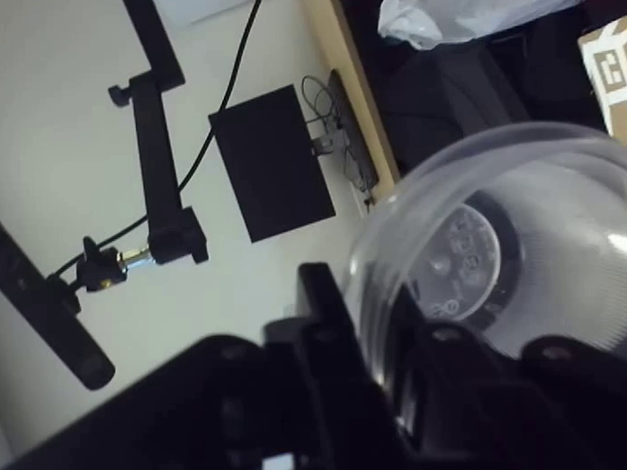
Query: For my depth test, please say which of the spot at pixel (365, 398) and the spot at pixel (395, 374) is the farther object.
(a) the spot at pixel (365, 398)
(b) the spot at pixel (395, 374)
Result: (b)
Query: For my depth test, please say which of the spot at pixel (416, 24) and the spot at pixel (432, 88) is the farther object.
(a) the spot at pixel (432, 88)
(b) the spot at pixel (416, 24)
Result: (a)
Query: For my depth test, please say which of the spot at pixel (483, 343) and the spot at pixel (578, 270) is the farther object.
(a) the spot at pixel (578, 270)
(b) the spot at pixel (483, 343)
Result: (a)
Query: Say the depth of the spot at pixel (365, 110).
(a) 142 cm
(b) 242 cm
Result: (b)
